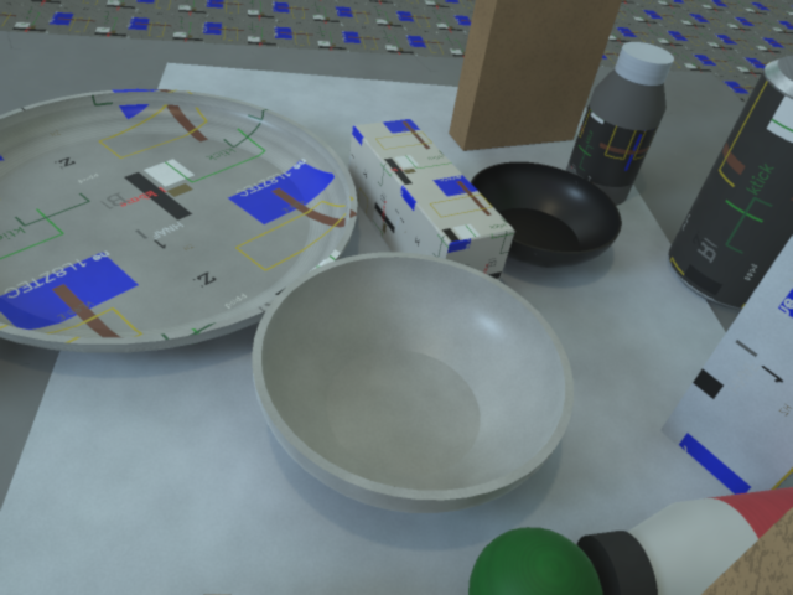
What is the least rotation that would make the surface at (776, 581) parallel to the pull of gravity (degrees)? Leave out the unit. 0
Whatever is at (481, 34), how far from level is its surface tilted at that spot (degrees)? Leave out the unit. 90
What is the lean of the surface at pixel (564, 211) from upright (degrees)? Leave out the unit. 51
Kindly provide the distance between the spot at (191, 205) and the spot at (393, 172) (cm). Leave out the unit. 11.5
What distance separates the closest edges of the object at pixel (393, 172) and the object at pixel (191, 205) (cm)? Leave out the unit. 0.6
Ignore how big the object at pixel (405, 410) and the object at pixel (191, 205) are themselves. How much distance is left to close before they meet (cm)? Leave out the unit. 0.8
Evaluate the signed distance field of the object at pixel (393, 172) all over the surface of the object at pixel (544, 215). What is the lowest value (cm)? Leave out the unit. 0.4
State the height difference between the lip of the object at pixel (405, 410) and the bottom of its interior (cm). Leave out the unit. 3.4
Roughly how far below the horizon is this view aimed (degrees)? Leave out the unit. 43
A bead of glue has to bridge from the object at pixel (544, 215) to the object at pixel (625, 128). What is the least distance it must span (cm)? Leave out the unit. 2.2
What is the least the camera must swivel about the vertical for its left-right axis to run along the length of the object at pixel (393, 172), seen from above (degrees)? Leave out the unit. 64
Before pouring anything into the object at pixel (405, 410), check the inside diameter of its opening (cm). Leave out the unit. 12.0
